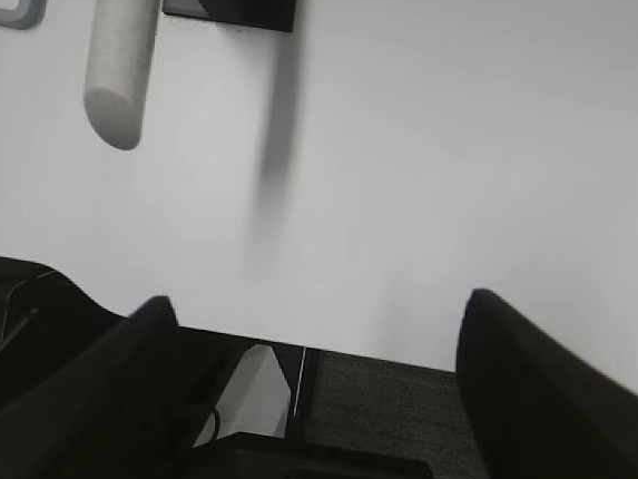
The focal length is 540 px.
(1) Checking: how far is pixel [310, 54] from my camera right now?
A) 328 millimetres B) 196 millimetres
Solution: A
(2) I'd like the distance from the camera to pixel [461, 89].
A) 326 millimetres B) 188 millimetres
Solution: A
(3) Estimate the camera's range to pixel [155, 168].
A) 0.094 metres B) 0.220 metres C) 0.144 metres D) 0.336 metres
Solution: D
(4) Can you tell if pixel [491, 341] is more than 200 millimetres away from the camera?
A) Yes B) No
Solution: B
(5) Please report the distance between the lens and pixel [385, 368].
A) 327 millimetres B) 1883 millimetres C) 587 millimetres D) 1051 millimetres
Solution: D
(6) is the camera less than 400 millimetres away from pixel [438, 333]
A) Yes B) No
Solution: A
